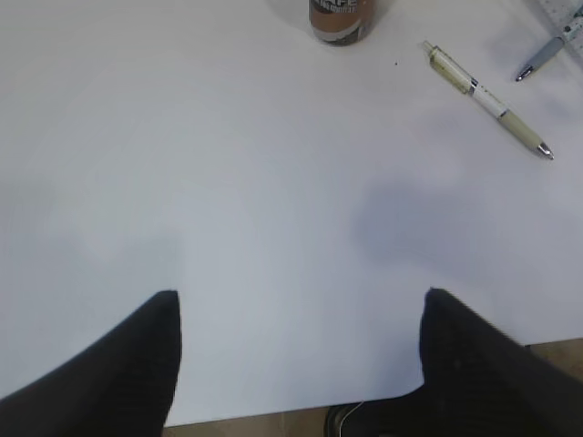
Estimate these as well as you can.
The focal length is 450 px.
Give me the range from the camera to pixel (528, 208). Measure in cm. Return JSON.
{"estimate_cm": 36.9}
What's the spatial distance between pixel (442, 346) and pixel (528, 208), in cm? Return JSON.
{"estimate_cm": 31.0}
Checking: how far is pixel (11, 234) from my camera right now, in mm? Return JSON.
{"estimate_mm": 377}
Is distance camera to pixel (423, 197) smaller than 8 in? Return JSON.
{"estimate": false}
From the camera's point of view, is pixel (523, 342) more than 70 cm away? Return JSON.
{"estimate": false}
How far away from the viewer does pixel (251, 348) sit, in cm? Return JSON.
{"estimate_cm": 34.8}
